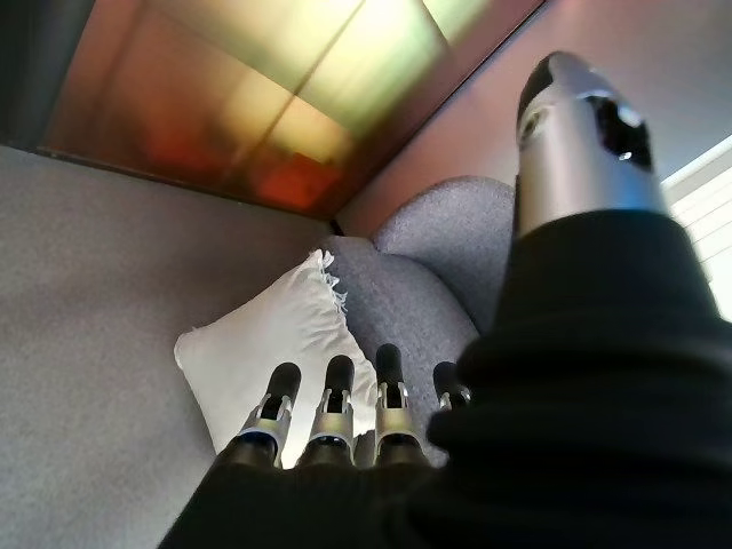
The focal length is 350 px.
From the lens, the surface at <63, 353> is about 0.650 m away.
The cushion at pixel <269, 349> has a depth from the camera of 0.673 m.
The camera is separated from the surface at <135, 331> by 0.765 m.
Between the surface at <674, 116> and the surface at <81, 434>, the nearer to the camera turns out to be the surface at <81, 434>.
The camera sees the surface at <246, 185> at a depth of 1.310 m.
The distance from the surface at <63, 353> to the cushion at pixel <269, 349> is 0.374 m.
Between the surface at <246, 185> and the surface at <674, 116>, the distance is 1.418 m.
